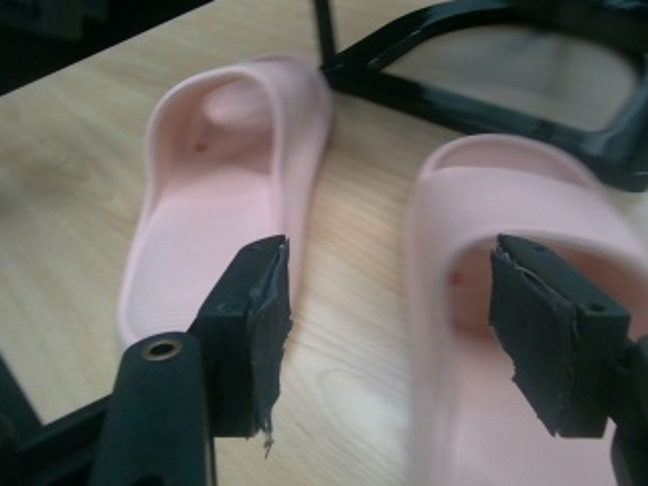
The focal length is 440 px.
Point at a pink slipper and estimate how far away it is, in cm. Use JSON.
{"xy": [239, 126], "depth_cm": 31.9}
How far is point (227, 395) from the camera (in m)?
0.074
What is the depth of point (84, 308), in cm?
24.2
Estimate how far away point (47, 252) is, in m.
0.276
